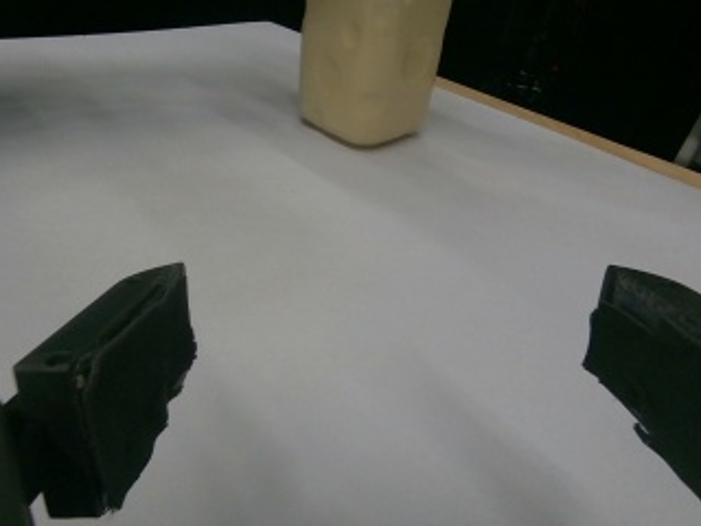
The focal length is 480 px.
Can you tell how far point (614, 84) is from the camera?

168.4 centimeters

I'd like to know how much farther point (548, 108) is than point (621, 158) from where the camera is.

154.3 centimeters

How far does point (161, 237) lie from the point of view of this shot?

24.2 centimeters

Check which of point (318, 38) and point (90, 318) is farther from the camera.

point (318, 38)

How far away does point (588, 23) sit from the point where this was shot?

172.6 centimeters

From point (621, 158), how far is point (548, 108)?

173.5 centimeters

